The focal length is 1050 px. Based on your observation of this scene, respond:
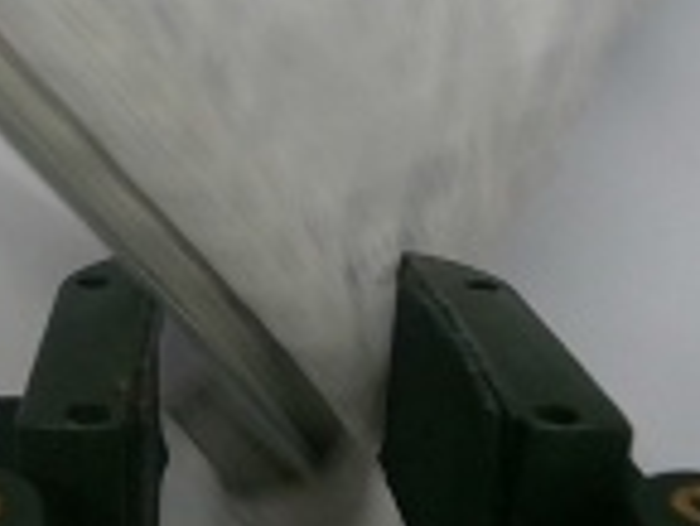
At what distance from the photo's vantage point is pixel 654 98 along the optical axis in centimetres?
20.0

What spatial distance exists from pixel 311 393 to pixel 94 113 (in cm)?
3.8

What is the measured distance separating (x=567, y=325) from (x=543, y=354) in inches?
3.89

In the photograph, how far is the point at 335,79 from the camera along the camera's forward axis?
0.135m

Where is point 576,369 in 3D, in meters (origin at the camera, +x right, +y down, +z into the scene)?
(0.017, 0.008, 0.085)

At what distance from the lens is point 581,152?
0.194 m

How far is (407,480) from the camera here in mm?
98

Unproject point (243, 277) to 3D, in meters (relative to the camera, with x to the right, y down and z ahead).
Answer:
(-0.011, 0.002, 0.106)

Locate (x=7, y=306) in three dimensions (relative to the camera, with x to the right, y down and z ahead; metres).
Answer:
(-0.044, 0.006, 0.130)

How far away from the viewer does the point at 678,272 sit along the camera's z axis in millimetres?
191

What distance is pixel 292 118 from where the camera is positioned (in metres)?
0.128

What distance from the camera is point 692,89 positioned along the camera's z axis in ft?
0.665

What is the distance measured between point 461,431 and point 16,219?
0.070 meters

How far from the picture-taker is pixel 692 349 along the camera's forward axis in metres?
0.188

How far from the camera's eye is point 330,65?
0.444 ft
